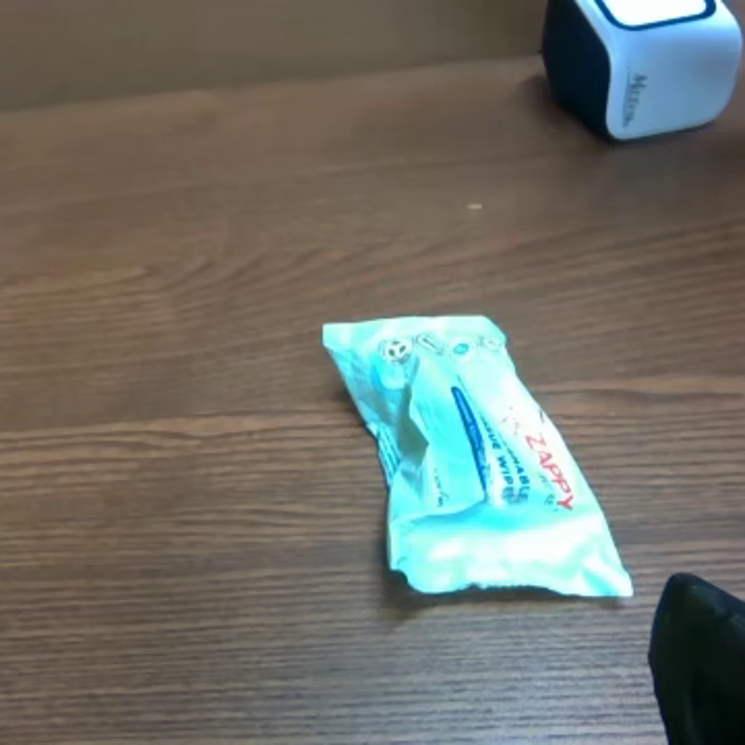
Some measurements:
Operator: How much approach distance remains between the fingertips and the teal packet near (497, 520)? Roughly is fine.
Robot: 5 inches.
Operator: sideways offset the teal packet vs gripper
Roughly is fine.
Robot: Right by 3 inches.
